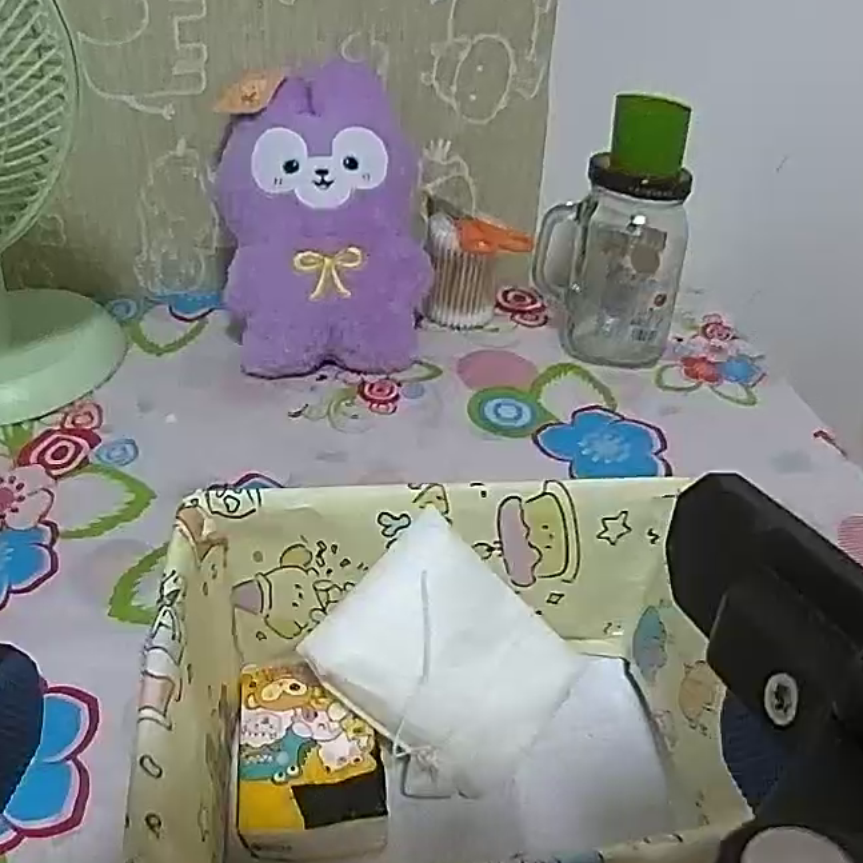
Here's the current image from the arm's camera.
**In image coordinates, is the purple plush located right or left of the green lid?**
Left.

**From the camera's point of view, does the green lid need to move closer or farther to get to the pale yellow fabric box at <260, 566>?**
Closer.

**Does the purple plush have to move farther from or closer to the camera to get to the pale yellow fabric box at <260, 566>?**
Closer.

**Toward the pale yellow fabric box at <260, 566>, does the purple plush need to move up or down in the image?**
Down.

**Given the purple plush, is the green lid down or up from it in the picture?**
Up.

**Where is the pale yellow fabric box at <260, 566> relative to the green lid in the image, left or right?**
Left.

